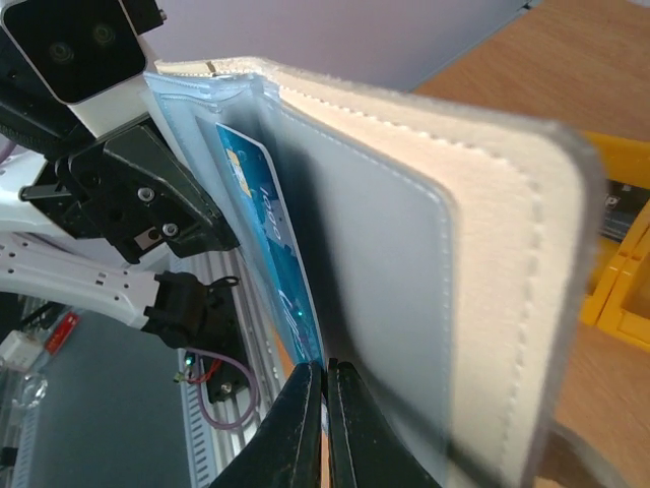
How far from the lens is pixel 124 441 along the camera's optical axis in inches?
24.07

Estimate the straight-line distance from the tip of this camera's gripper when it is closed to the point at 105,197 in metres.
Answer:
0.153

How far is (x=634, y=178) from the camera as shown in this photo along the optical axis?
420 millimetres

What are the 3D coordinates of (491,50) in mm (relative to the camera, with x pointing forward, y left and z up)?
(667, -285, 321)

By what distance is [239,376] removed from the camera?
1.844ft

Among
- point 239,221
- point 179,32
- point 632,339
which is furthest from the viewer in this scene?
point 179,32

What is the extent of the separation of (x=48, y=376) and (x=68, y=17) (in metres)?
0.859

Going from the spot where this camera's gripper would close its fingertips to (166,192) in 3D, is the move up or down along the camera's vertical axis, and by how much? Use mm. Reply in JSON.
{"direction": "up", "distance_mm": 53}

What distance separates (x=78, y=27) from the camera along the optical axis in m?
0.157

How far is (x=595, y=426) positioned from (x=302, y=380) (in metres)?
0.402

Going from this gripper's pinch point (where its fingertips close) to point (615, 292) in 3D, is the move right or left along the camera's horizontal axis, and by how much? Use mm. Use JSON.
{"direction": "right", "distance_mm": 258}

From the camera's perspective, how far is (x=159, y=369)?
0.653 m

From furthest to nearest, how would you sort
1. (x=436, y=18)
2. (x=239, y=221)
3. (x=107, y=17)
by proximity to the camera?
1. (x=436, y=18)
2. (x=107, y=17)
3. (x=239, y=221)

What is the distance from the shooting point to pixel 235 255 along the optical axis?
0.706 metres

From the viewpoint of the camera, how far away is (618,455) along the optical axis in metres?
0.342

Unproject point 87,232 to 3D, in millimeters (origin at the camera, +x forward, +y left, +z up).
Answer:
(311, 184, 7)

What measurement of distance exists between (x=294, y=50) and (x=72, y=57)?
561 mm

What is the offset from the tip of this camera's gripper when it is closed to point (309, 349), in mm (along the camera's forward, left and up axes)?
(15, 4, 4)

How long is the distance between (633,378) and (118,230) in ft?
1.451

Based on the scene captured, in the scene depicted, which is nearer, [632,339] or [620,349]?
[632,339]

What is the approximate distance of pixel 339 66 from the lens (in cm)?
70.8

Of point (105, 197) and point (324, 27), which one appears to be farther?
point (324, 27)

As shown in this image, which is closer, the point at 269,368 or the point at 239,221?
the point at 239,221

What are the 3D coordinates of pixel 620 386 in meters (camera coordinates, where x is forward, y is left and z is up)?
(0.365, -0.275, -0.135)

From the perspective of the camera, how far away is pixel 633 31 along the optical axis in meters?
0.552

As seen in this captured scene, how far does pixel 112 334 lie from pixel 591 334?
0.771m

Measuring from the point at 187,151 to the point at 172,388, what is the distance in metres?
0.579
